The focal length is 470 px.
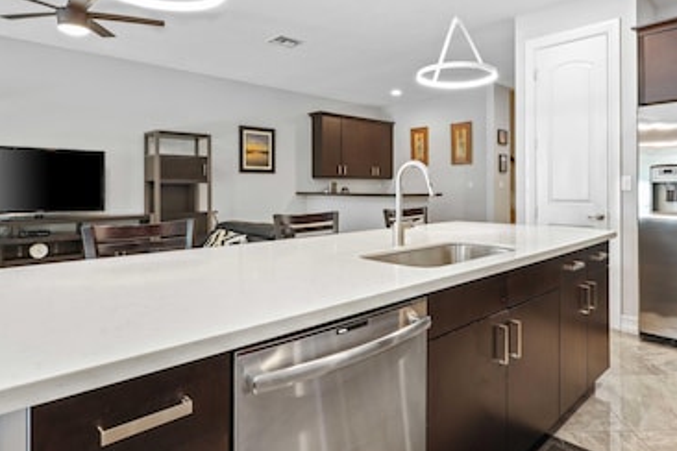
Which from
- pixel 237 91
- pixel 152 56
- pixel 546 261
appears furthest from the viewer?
pixel 237 91

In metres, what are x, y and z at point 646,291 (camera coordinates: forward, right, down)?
(3.21, 2.21, 0.46)

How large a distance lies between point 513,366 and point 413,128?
6.65 m

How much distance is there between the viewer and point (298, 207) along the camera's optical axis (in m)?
7.40

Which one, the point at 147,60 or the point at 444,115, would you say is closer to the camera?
the point at 147,60

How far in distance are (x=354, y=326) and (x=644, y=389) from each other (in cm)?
225

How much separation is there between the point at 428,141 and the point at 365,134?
3.53ft

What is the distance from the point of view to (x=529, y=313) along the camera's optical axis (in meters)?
1.80

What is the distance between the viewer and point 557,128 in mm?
3677

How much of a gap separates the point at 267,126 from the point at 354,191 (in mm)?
1927

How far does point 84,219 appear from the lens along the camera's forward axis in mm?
5224

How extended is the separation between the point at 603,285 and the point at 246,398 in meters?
2.18

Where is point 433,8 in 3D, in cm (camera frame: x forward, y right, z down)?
(376, 82, -184)

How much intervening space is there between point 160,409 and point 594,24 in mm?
3908

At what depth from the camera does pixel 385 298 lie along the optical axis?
1209mm

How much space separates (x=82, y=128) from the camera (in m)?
5.45

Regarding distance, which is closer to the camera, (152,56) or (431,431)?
(431,431)

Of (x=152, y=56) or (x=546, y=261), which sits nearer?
(x=546, y=261)

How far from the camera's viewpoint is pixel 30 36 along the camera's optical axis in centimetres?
486

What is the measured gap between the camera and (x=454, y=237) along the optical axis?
2.42 m

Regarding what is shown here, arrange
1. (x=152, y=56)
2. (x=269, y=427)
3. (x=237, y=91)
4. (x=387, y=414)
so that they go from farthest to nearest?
1. (x=237, y=91)
2. (x=152, y=56)
3. (x=387, y=414)
4. (x=269, y=427)

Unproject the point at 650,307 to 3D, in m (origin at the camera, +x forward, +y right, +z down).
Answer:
(3.21, 2.23, 0.58)

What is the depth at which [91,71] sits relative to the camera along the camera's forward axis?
5.44 m
